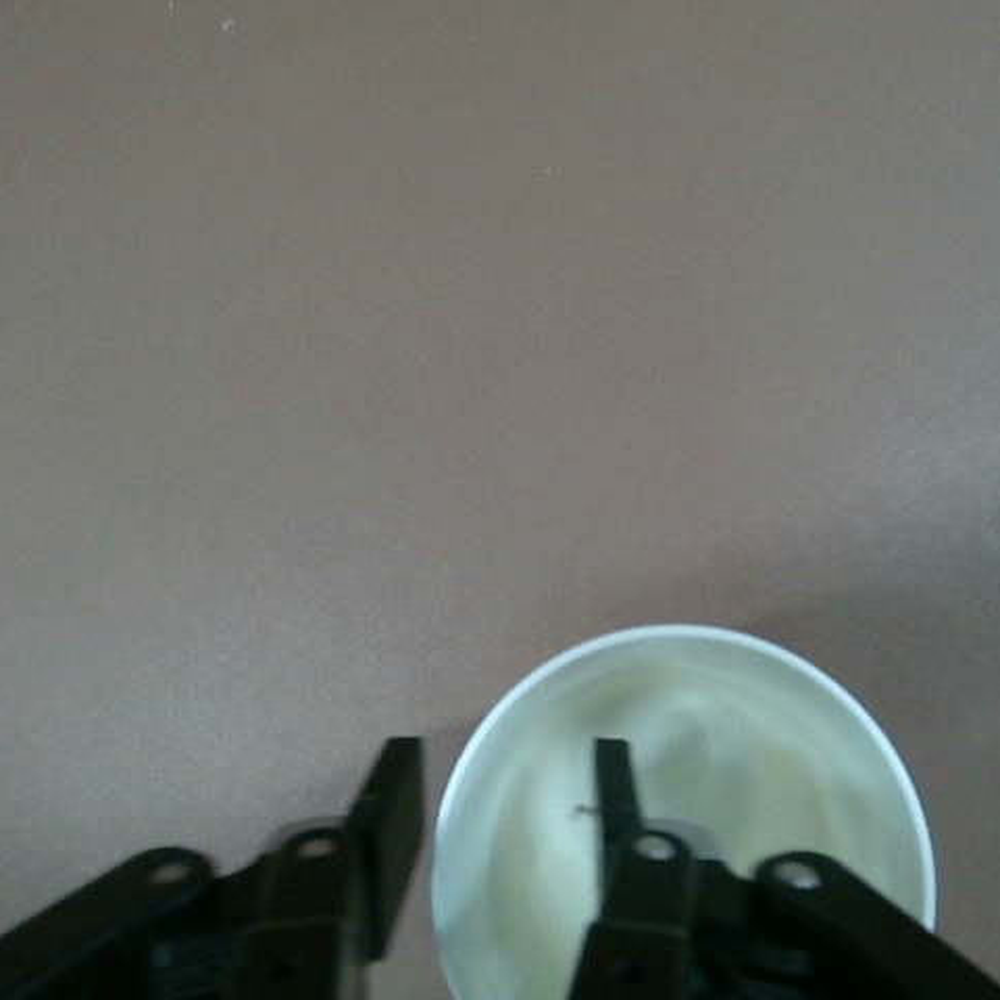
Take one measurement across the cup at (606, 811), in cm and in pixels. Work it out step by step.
True size ≈ 8.2 cm
Opposite edges: (436, 844), (896, 756)
Size in pixels = √((896 - 436)² + (844 - 756)²) = 468 px
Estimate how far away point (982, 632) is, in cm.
20.6
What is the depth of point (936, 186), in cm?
23.0
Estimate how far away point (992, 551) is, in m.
0.21
